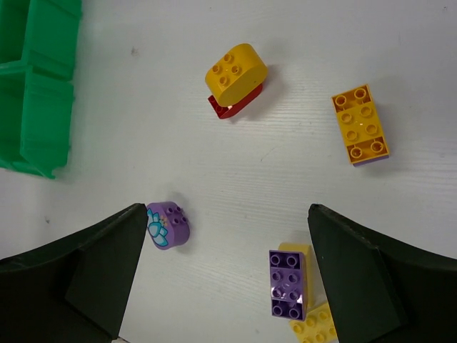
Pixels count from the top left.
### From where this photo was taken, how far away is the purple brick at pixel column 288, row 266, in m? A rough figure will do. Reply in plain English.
The depth of the purple brick at pixel column 288, row 266 is 0.26 metres.

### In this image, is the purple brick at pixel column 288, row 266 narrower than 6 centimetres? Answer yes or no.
yes

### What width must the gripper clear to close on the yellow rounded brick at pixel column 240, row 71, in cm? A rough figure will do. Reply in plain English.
The yellow rounded brick at pixel column 240, row 71 measures 6 centimetres across.

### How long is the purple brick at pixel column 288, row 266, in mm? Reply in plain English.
In the real world, the longest dimension of the purple brick at pixel column 288, row 266 is about 60 millimetres.

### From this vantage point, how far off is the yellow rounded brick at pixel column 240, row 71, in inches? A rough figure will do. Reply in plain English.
The yellow rounded brick at pixel column 240, row 71 has a depth from the camera of 11 inches.

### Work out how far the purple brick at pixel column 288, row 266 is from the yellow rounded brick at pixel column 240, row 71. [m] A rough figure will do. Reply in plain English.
As the crow flies, the purple brick at pixel column 288, row 266 to the yellow rounded brick at pixel column 240, row 71 is 0.19 metres.

